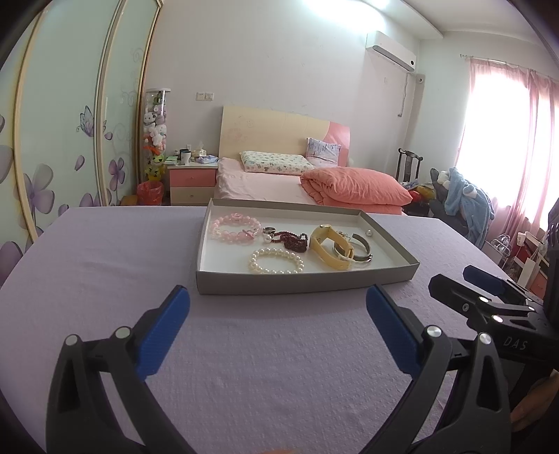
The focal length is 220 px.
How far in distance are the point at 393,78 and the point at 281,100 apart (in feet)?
5.747

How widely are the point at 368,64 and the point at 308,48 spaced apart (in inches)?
34.05

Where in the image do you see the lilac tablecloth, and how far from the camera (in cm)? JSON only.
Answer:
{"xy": [105, 265], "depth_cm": 22.0}

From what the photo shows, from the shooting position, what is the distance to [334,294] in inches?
10.27

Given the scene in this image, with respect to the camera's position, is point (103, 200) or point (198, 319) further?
point (103, 200)

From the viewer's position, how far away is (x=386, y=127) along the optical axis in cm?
249.2

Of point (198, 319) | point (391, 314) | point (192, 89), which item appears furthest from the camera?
point (192, 89)

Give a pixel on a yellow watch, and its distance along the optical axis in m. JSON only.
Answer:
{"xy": [329, 244], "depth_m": 0.368}

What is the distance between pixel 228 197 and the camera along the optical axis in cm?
128.8

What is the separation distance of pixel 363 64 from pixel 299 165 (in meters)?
1.730

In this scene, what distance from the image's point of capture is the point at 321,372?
6.39 inches

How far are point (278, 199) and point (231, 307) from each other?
3.825ft

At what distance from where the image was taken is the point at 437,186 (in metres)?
1.721

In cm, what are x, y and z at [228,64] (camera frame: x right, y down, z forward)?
(-50.6, -164.1, 165.0)

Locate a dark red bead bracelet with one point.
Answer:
(292, 240)

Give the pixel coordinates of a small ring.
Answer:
[268,230]

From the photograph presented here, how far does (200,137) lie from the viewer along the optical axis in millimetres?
1952

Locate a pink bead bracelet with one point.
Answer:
(234, 226)

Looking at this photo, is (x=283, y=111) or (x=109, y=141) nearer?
(x=109, y=141)

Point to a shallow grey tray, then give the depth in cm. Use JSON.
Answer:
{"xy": [280, 285], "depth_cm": 23.7}

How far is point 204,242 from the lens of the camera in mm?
278

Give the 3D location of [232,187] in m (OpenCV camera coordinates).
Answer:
(-0.320, -0.283, 1.444)

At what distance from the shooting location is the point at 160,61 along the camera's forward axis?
1400 millimetres
